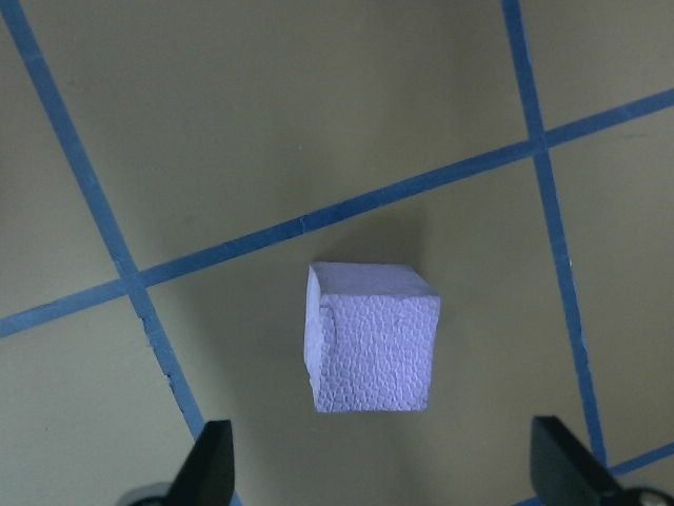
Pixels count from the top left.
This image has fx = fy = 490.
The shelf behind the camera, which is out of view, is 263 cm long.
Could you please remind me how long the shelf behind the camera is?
263 cm
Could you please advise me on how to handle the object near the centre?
Grip it gently by two opposite sides and lift it straight up.
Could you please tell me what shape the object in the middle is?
Roughly a cube
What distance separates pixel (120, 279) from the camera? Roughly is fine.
27 centimetres.
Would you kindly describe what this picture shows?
A pale purple block with a textured surface sits on a brownish surface marked with crossing blue lines, with dark gripper fingers at the bottom edge.
